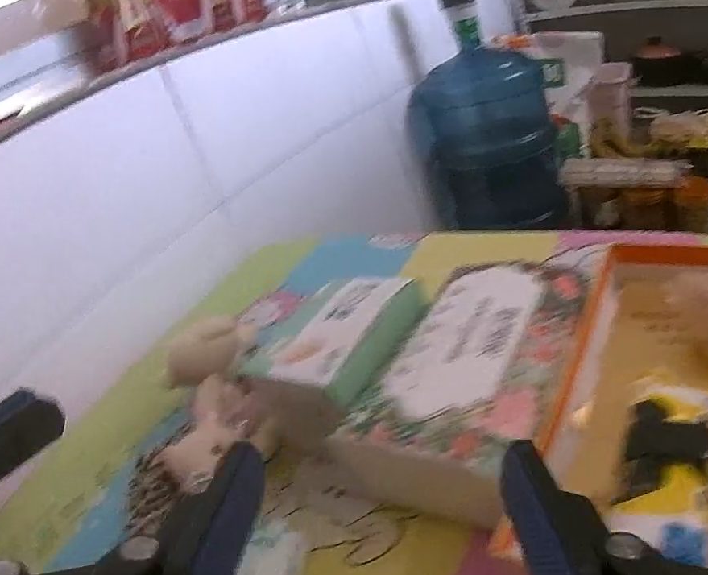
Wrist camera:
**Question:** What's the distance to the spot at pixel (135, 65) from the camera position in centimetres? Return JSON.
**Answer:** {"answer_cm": 47.6}

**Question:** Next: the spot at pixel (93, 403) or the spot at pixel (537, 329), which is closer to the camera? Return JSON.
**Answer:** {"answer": "spot at pixel (537, 329)"}

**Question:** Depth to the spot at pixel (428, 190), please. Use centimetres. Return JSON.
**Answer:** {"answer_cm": 102.3}

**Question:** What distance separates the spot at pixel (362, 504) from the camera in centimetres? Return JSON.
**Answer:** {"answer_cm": 23.4}

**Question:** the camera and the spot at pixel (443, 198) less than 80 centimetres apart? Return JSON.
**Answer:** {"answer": false}

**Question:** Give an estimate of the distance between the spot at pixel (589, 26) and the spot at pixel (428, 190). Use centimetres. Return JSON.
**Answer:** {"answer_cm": 136.2}

